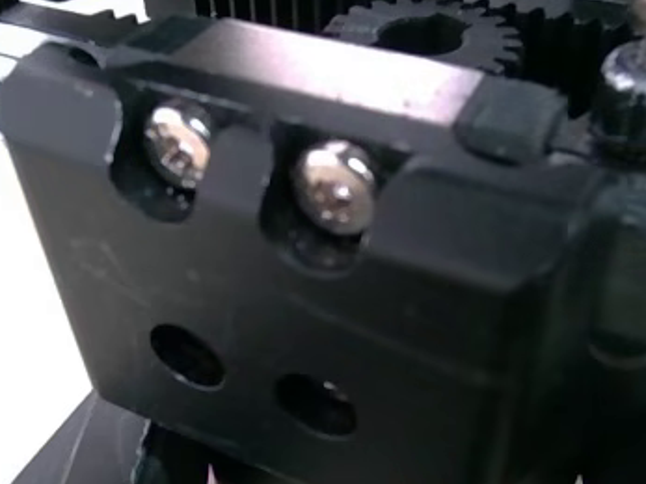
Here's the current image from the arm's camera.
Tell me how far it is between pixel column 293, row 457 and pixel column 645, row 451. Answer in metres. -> Approximately 0.035 metres.
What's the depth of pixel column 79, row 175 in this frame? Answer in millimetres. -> Approximately 48 millimetres.
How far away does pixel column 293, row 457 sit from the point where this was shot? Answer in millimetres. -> Approximately 51 millimetres.
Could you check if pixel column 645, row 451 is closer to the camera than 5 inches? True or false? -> True.
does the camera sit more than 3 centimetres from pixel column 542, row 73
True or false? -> True.
